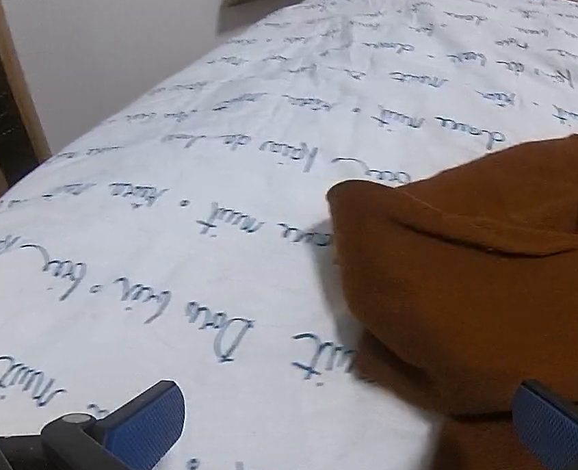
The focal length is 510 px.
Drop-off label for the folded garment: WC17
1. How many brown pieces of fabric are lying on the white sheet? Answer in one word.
One
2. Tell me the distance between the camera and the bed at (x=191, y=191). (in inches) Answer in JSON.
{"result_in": 12.1}
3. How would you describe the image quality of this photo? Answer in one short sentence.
The image is slightly soft and grainy, but the main things are easy to make out.
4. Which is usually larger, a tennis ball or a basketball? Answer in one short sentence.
A basketball is larger than a tennis ball.
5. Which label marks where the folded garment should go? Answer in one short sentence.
The folded garment should go to WC17.
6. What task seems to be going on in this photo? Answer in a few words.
Picking up or folding clothing
